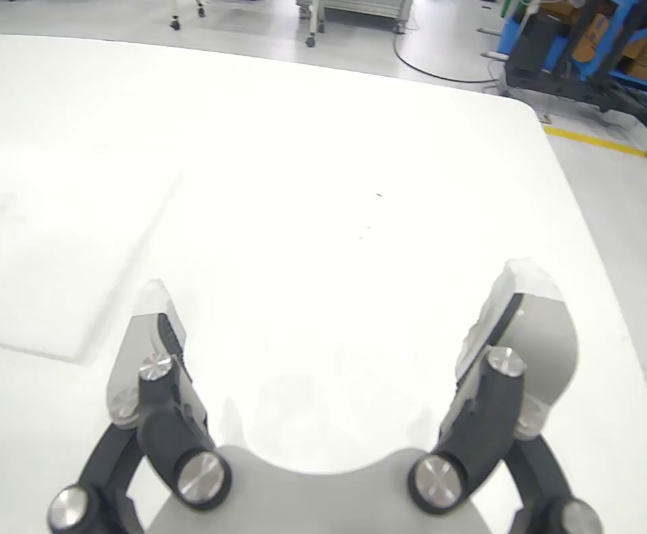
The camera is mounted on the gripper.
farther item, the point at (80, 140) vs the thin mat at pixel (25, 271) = point at (80, 140)
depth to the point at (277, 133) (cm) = 35.4
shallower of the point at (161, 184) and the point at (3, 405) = point at (3, 405)
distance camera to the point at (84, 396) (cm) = 18.9
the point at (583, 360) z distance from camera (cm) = 23.9
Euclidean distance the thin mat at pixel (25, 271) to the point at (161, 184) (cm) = 13.1
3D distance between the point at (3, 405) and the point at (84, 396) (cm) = 5.1
